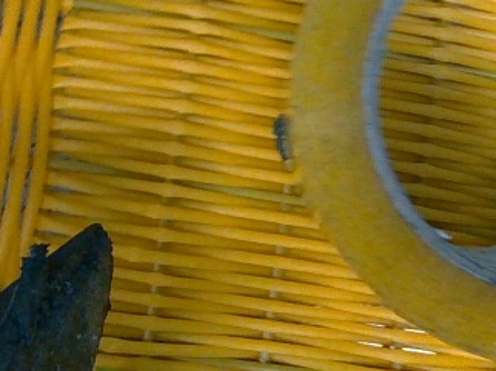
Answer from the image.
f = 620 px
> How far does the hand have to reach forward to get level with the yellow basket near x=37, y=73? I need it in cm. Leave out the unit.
6.5
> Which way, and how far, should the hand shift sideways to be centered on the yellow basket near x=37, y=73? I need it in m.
left 0.079
